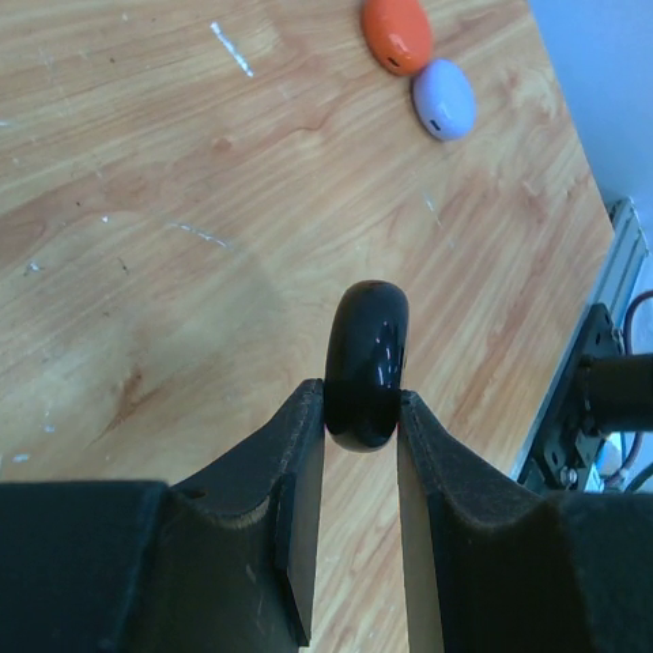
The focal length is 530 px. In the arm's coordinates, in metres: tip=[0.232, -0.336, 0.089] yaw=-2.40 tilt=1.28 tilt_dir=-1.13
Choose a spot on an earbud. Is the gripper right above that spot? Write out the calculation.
Earbud: pixel (397, 30)
Where the gripper would land: (214, 417)
Error right in the image ≈ 0.074 m
Error up in the image ≈ 0.223 m
Image right, in the arm's axes = (cos(yaw), sin(yaw)) = (cos(-2.40), sin(-2.40)) = (-0.737, -0.675)
Image up, in the arm's axes = (-sin(yaw), cos(yaw)) = (0.675, -0.737)
Move = error right × image right + error up × image up = 0.074 × (-0.737, -0.675) + 0.223 × (0.675, -0.737) = (0.096, -0.214) m
Target = tip + move = (0.232, -0.336) + (0.096, -0.214) = (0.328, -0.550) m
Length of the move = √(0.096² + (-0.214)²) = 0.235 m
Lined up (within 0.02 m)? 0.235 ≥ 0.02, so no
